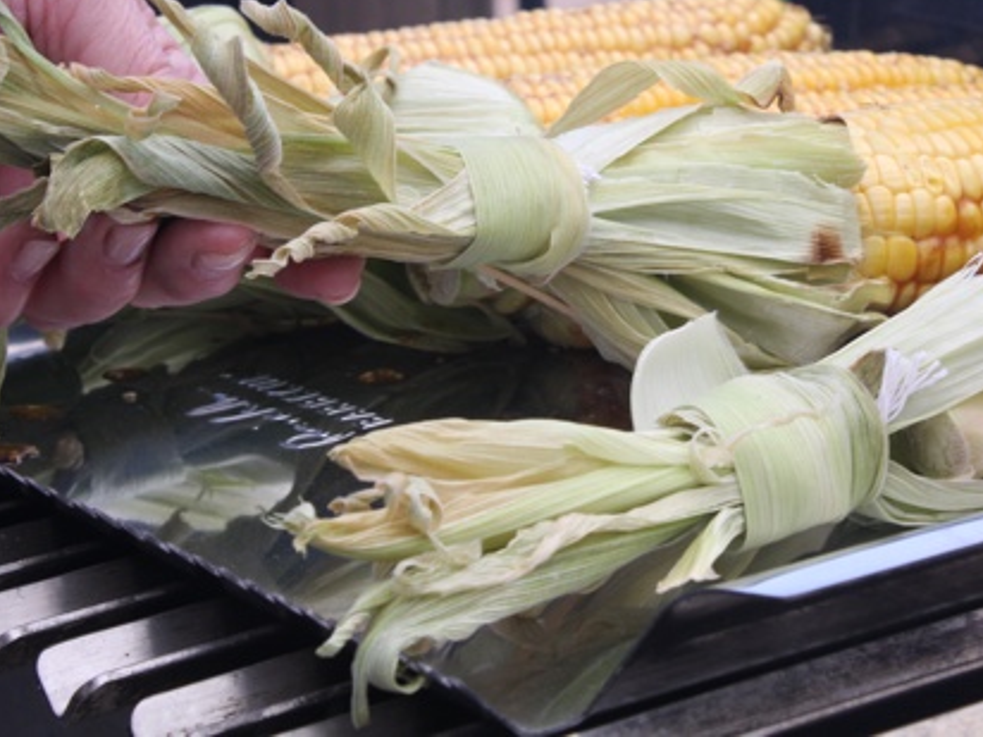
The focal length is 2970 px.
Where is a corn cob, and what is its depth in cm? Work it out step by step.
Pixel: (580, 36)
Opposite edges: (270, 60), (814, 22)
Size in pixels = √((814 − 270)² + (60 − 22)²) = 545 px
Actual size ≈ 15.2 cm
Distance from the camera = focal length × actual size / size in pixels = 2970 × 15.2 / 545 = 82.8 cm
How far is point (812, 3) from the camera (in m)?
0.871
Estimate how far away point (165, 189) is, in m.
0.554
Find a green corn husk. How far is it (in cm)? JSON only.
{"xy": [705, 459], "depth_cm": 50.2}
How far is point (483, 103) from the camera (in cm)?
61.7
